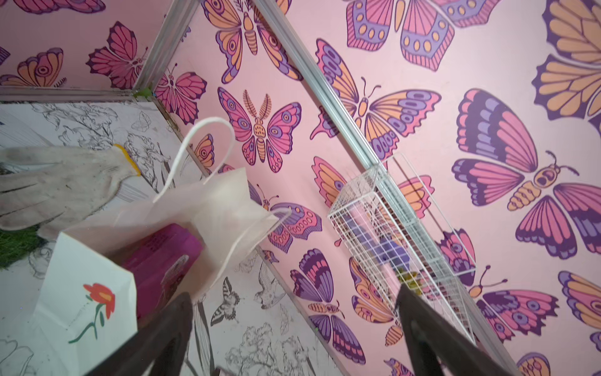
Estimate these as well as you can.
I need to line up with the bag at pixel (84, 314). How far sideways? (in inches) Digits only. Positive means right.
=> -8.5
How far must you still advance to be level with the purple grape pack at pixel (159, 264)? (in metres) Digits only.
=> 0.152
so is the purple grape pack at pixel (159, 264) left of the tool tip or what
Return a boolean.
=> True
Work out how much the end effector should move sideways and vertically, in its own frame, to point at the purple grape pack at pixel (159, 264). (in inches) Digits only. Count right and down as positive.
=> (-7.1, 5.3)
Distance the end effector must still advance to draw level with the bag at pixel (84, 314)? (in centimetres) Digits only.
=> 7.9
